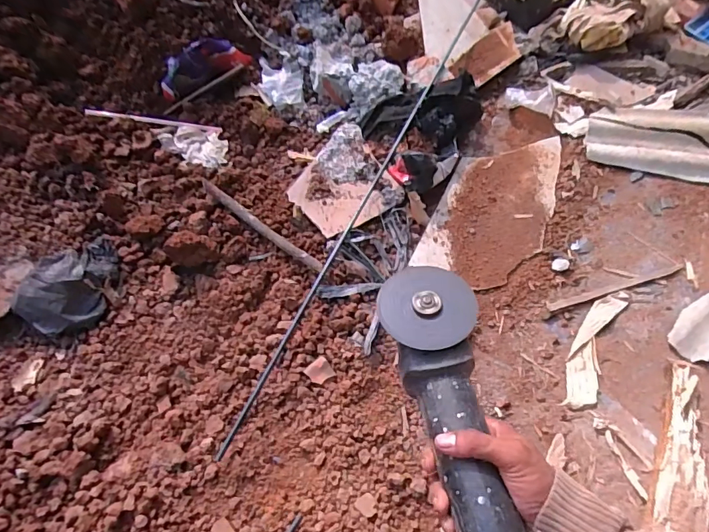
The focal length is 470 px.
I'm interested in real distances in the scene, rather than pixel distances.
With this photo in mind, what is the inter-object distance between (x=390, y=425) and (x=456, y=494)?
9.35 inches

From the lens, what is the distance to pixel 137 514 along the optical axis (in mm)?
546

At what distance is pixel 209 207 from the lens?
78.4 centimetres

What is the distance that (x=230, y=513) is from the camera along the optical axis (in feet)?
1.84

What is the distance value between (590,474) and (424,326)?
0.33 metres

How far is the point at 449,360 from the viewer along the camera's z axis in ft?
1.44

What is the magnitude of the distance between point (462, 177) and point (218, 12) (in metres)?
0.56

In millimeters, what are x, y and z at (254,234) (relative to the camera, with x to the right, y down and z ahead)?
(-165, -51, 774)

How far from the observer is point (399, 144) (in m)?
0.82

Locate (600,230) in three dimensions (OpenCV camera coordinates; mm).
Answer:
(411, -60, 774)

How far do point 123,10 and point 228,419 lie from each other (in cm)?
75.3

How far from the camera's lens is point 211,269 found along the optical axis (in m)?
0.75

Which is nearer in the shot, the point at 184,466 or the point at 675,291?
the point at 184,466

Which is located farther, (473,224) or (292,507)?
(473,224)

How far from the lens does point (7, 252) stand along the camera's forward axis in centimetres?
69.2

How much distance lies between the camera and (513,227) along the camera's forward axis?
774 millimetres

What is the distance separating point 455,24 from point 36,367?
1024mm

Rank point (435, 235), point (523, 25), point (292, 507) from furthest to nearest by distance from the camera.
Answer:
point (523, 25), point (435, 235), point (292, 507)

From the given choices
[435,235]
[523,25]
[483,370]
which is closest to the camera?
[483,370]

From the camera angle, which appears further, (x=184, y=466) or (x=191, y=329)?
(x=191, y=329)

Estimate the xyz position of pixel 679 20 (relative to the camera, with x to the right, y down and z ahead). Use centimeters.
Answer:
(67.9, -51.2, 96.5)

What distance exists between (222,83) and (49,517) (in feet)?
2.46

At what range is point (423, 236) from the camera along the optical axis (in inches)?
30.27
